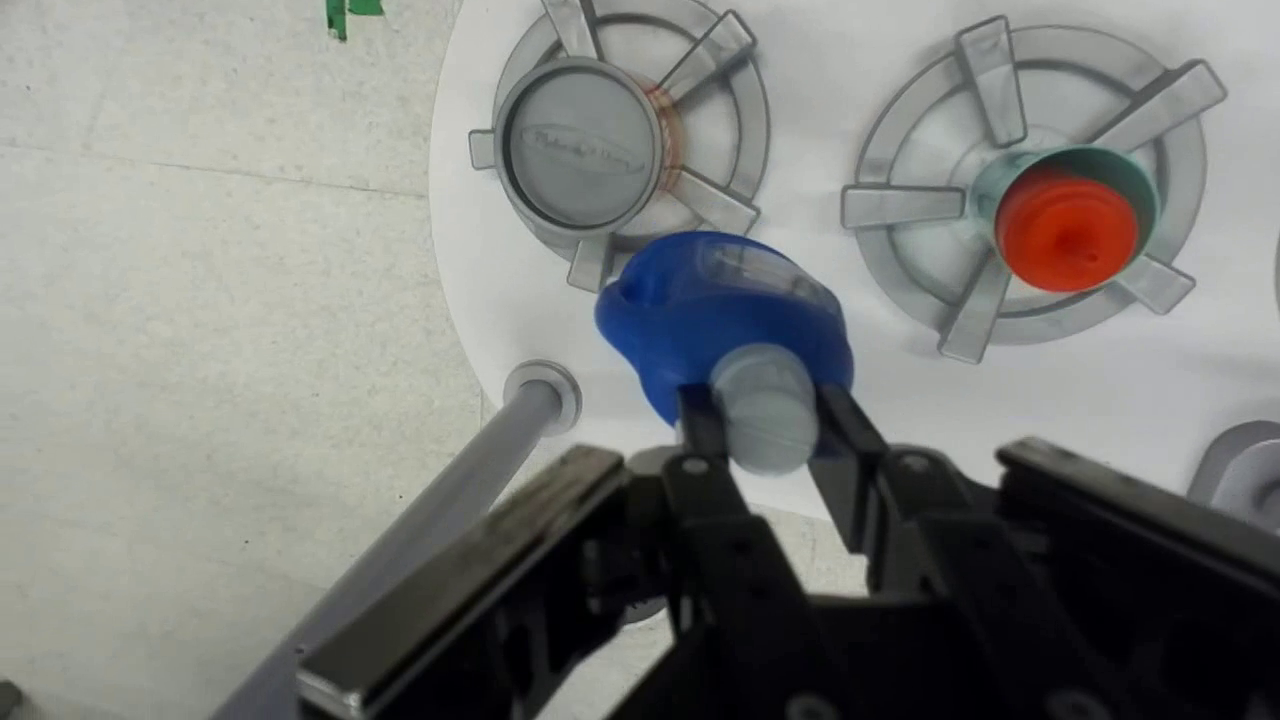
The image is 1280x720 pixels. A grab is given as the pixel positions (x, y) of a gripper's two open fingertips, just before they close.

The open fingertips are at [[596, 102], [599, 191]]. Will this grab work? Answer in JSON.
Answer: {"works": false, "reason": "too_narrow"}

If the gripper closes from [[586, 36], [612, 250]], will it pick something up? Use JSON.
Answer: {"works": true}

